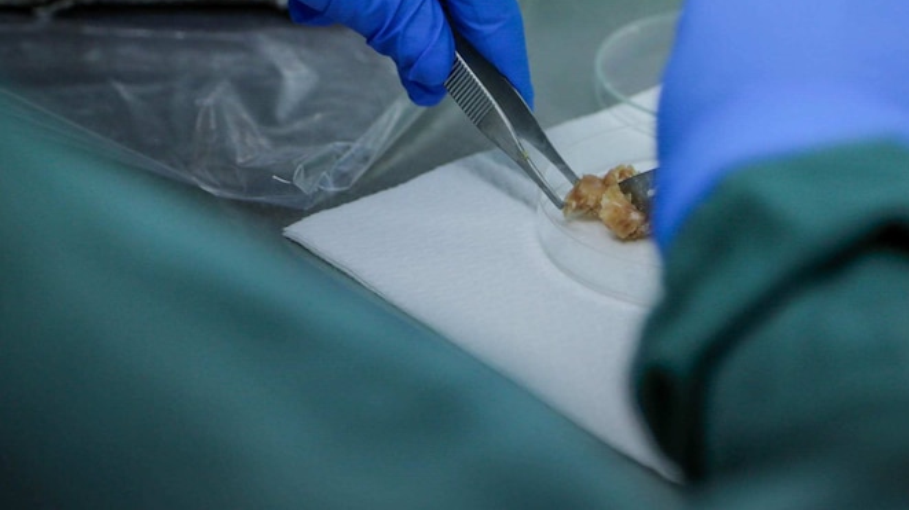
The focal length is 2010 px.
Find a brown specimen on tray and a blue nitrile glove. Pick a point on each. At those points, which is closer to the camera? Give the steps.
Brown specimen on tray: pixel (608, 204), depth ≈ 64.0 cm
Blue nitrile glove: pixel (831, 68), depth ≈ 48.1 cm
Comparison: 48.1 < 64.0
Closer: blue nitrile glove
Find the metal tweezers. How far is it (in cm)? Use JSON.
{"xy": [504, 117], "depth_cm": 65.5}
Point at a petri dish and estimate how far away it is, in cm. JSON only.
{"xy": [592, 235], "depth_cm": 64.0}
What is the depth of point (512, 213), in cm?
65.6
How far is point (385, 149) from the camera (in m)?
0.698
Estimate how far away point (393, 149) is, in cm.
70.1
